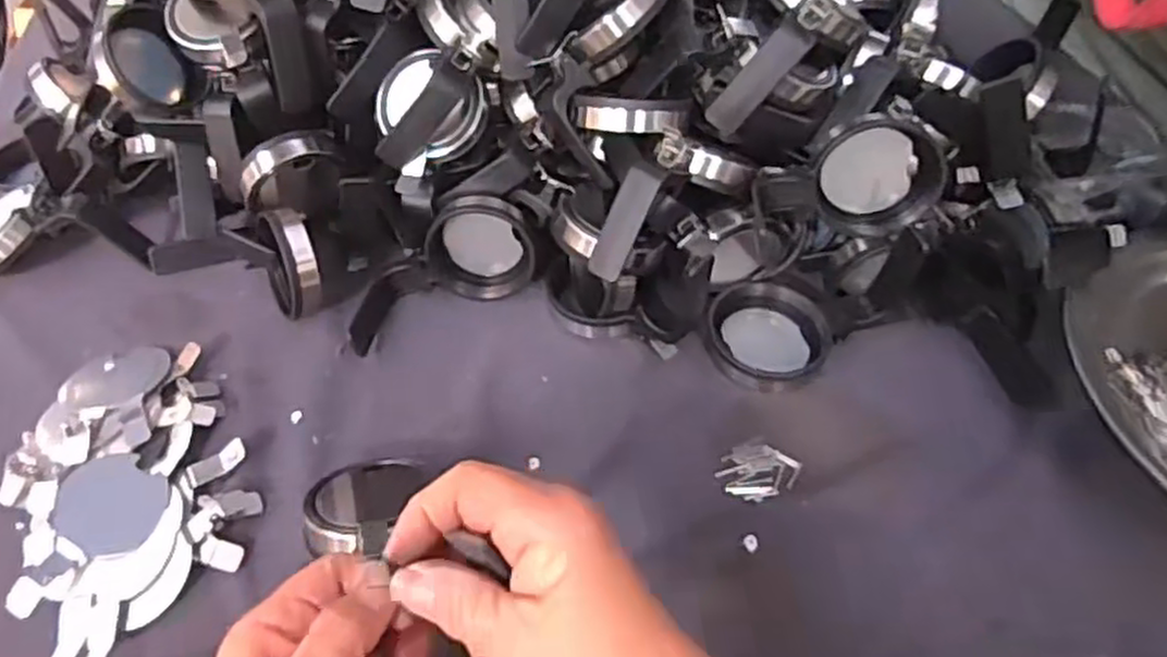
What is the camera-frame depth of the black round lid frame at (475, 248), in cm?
53.5
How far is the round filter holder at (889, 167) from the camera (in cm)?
48.1
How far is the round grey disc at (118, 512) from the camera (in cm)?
42.4
